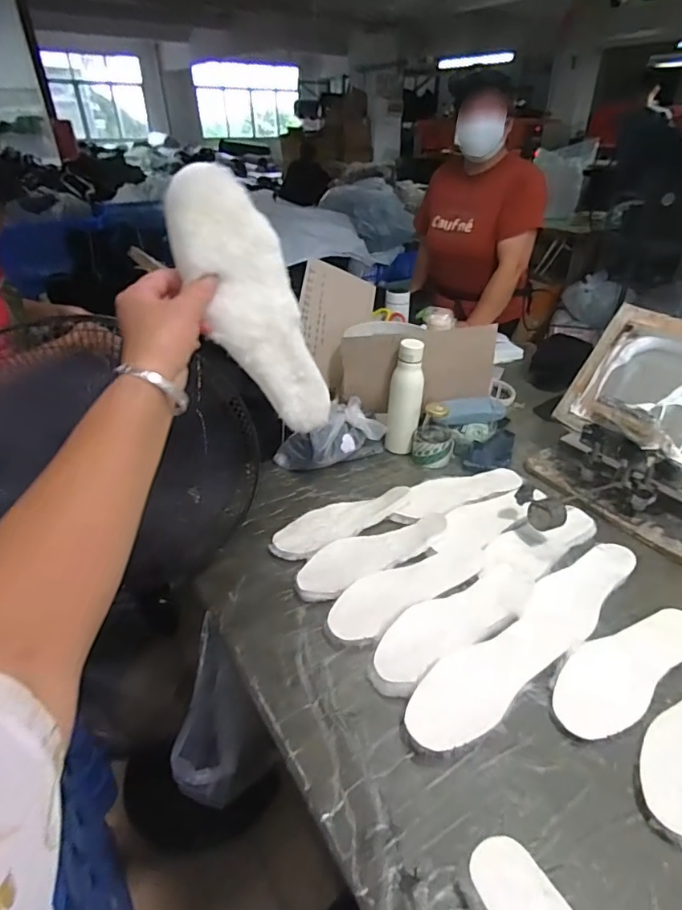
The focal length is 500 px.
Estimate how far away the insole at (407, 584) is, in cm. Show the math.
Edge pixels: (331, 635), (485, 538)
Physical size: about 27.4 cm
Size in pixels = sqrt((485 - 331)^2 + (635 - 538)^2) = 182 px
Distance = focal length * physical size / size in pixels = 500 * 27.4 / 182 = 75.3 cm
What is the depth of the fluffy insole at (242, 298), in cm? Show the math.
Edge pixels: (187, 165), (309, 432)
Physical size: about 29.7 cm
Size in pixels = sqrt((309 - 187)^2 + (432 - 165)^2) = 294 px
Distance = focal length * physical size / size in pixels = 500 * 29.7 / 294 = 50.5 cm
